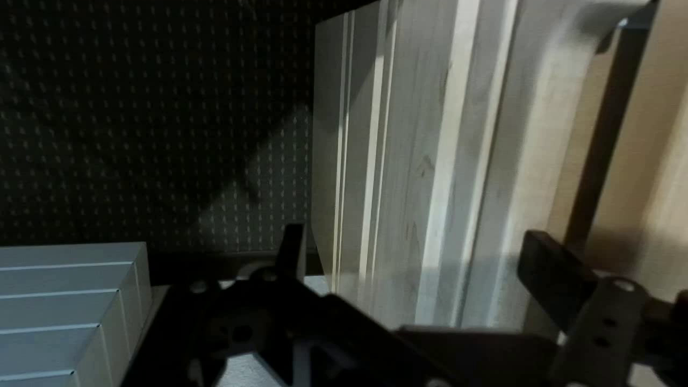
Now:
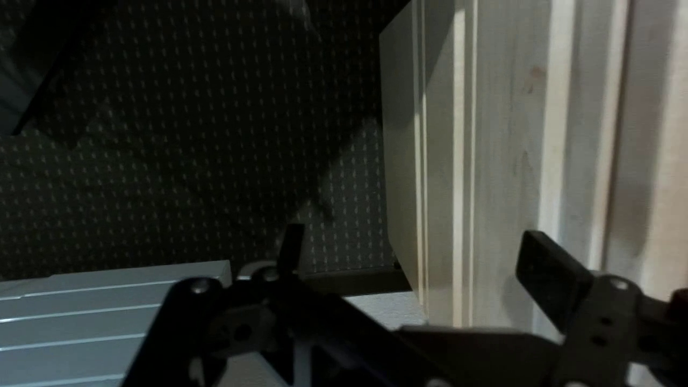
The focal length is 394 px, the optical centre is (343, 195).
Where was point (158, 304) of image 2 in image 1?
[62, 292]
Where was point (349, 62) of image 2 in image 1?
[284, 44]
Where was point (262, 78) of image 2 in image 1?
[190, 50]
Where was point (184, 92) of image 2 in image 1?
[99, 55]
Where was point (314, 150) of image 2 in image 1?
[243, 131]
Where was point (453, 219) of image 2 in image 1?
[359, 242]
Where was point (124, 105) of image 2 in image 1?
[26, 61]
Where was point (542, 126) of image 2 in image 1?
[423, 210]
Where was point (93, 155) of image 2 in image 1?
out of view
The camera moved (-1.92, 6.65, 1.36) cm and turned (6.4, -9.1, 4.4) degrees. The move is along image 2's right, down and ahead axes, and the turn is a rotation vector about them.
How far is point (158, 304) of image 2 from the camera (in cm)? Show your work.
Same point in image 1: (62, 292)
Lens distortion: small
Corrected for the turn = (62, 292) rotated by (-6.4, 9.1, -4.4) degrees = (149, 347)
Shift in y = 347 - 304 = 43 px
Pixels from centre = 347 - 195 = 152 px
Depth = (focal length × move down - pixels from centre × move ahead) / shift = (394 × 6.65 - 152 × 1.36) / 43 = (2620.1 - 206.72) / 43 = 2413.38 / 43 = 56.1 cm
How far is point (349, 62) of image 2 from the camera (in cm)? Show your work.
Same point in image 1: (284, 44)
Lens distortion: small
Corrected for the turn = (284, 44) rotated by (-6.4, 9.1, -4.4) degrees = (339, 97)
Shift in y = 97 - 62 = 35 px
Pixels from centre = 97 - 195 = -98 px
Depth = (focal length × move down - pixels from centre × move ahead) / shift = (394 × 6.65 - (-98) × 1.36) / 35 = (2620.1 - (-133.28)) / 35 = 2753.38 / 35 = 78.7 cm
